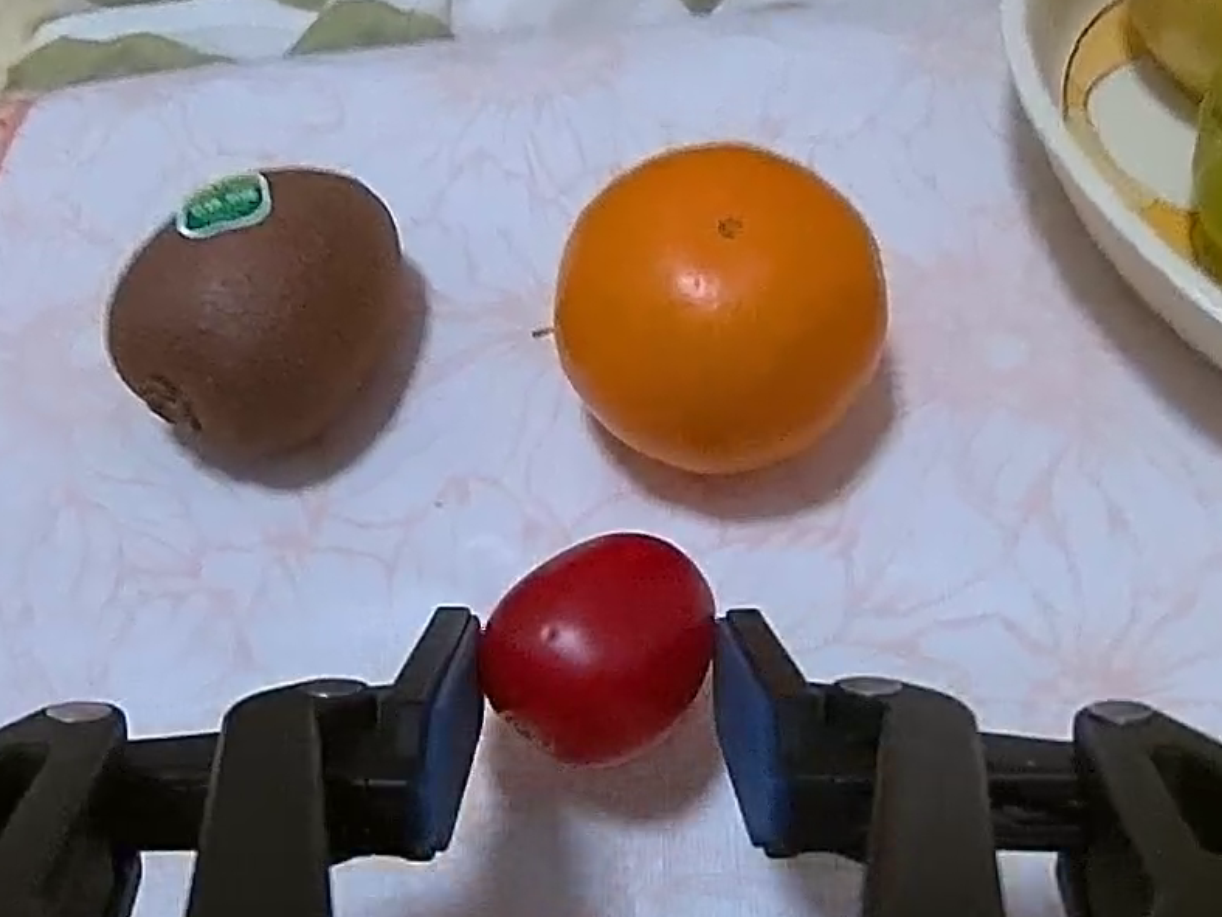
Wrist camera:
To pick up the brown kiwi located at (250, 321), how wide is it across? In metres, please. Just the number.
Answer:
0.060
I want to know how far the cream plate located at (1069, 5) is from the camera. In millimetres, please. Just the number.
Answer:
265
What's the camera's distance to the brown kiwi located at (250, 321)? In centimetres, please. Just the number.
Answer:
20.2
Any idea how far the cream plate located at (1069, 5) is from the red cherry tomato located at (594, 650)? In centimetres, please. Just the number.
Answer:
21.4
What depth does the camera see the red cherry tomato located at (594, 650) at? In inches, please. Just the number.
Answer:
5.4
